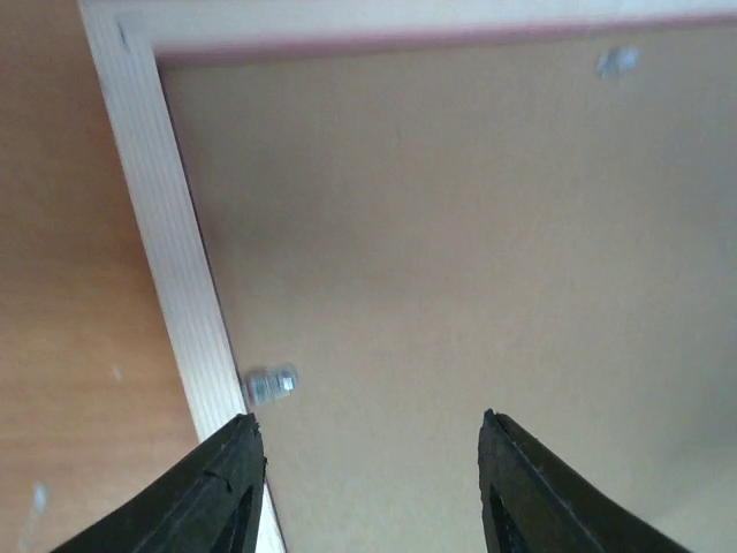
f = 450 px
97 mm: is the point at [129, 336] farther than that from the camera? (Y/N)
Y

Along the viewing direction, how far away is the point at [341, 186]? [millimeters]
161 mm

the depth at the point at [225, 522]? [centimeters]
7.3 cm

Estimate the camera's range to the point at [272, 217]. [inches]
6.0 in

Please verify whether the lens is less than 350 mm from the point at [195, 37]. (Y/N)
Y

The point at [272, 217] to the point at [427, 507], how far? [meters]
0.127 m

